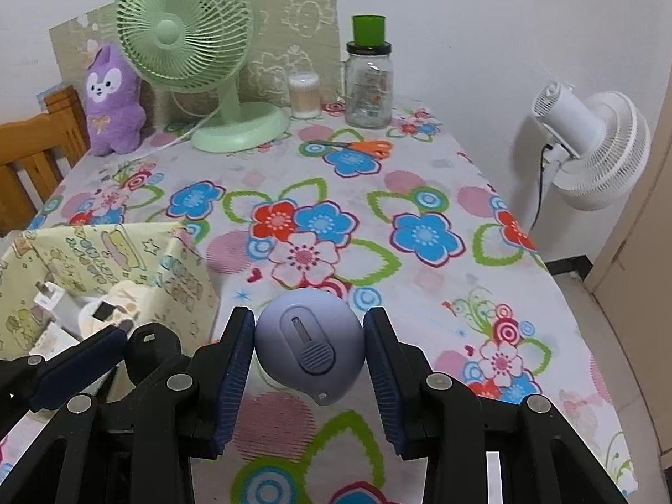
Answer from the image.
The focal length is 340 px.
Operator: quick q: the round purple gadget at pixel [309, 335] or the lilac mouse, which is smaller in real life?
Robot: the round purple gadget
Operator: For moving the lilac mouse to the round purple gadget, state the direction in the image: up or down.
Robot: down
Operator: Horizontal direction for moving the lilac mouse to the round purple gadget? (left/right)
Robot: right
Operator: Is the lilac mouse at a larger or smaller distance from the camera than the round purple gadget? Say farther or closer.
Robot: farther
